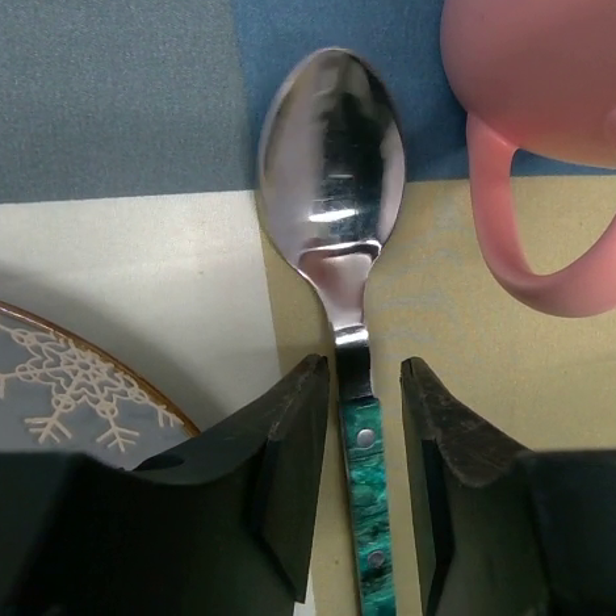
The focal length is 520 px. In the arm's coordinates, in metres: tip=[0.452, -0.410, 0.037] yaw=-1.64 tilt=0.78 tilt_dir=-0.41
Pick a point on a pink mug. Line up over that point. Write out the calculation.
Pink mug: pixel (578, 63)
Where the gripper would land: (361, 361)
Offset right in the image ≈ 0.021 m
Offset up in the image ≈ 0.068 m
Image right, in the arm's axes = (cos(yaw), sin(yaw)) = (cos(-1.64), sin(-1.64)) = (-0.069, -0.998)
Image up, in the arm's axes = (-sin(yaw), cos(yaw)) = (0.998, -0.069)
Move = offset right × image right + offset up × image up = 0.021 × (-0.069, -0.998) + 0.068 × (0.998, -0.069) = (0.066, -0.026) m
New position = tip + move = (0.452, -0.410) + (0.066, -0.026) = (0.518, -0.436) m
Length of the move = √(0.066² + (-0.026)²) = 0.071 m
Already lined up (within 0.02 m)? 0.071 ≥ 0.02, so no
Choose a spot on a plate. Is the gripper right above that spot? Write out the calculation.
Plate: pixel (53, 380)
Where the gripper would land: (361, 361)
Offset right in the image ≈ -0.079 m
Offset up in the image ≈ 0.004 m
Image right, in the arm's axes = (cos(yaw), sin(yaw)) = (cos(-1.64), sin(-1.64)) = (-0.069, -0.998)
Image up, in the arm's axes = (-sin(yaw), cos(yaw)) = (0.998, -0.069)
Move = offset right × image right + offset up × image up = -0.079 × (-0.069, -0.998) + 0.004 × (0.998, -0.069) = (0.009, 0.079) m
New position = tip + move = (0.452, -0.410) + (0.009, 0.079) = (0.461, -0.331) m
Length of the move = √(0.009² + 0.079²) = 0.080 m
Lined up (within 0.02 m)? 0.080 ≥ 0.02, so no
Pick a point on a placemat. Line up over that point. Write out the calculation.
Placemat: pixel (539, 368)
Where the gripper would land: (361, 361)
Offset right in the image ≈ 0.067 m
Offset up in the image ≈ -0.010 m
Image right, in the arm's axes = (cos(yaw), sin(yaw)) = (cos(-1.64), sin(-1.64)) = (-0.069, -0.998)
Image up, in the arm's axes = (-sin(yaw), cos(yaw)) = (0.998, -0.069)
Move = offset right × image right + offset up × image up = 0.067 × (-0.069, -0.998) + (-0.010) × (0.998, -0.069) = (-0.015, -0.066) m
New position = tip + move = (0.452, -0.410) + (-0.015, -0.066) = (0.437, -0.476) m
Length of the move = √((-0.015)² + (-0.066)²) = 0.068 m
Already lined up (within 0.02 m)? 0.068 ≥ 0.02, so no
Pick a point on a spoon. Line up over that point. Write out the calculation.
Spoon: pixel (335, 222)
Where the gripper would land: (361, 361)
Offset right in the image ≈ -0.009 m
Offset up in the image ≈ 0.041 m
Image right, in the arm's axes = (cos(yaw), sin(yaw)) = (cos(-1.64), sin(-1.64)) = (-0.069, -0.998)
Image up, in the arm's axes = (-sin(yaw), cos(yaw)) = (0.998, -0.069)
Move = offset right × image right + offset up × image up = -0.009 × (-0.069, -0.998) + 0.041 × (0.998, -0.069) = (0.042, 0.006) m
New position = tip + move = (0.452, -0.410) + (0.042, 0.006) = (0.494, -0.404) m
Length of the move = √(0.042² + 0.006²) = 0.042 m
Already lined up (within 0.02 m)? 0.042 ≥ 0.02, so no
